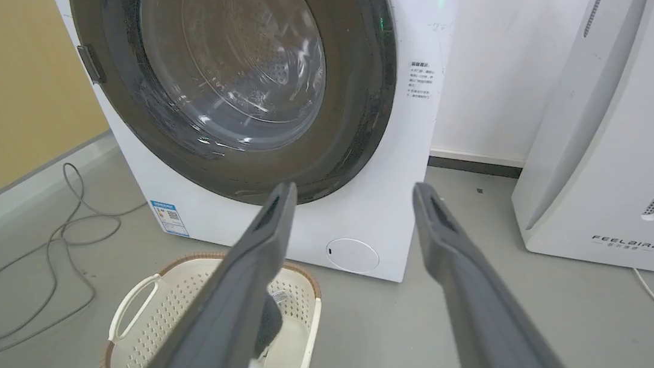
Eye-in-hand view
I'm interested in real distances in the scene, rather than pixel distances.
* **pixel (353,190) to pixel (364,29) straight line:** 26.5 centimeters.
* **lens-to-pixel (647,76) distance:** 40.1 centimeters.
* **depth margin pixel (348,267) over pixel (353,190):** 13.8 centimeters.
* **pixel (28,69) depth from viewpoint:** 88.1 centimeters.
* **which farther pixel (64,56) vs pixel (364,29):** Pixel (64,56).
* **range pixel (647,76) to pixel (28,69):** 146.3 centimeters.
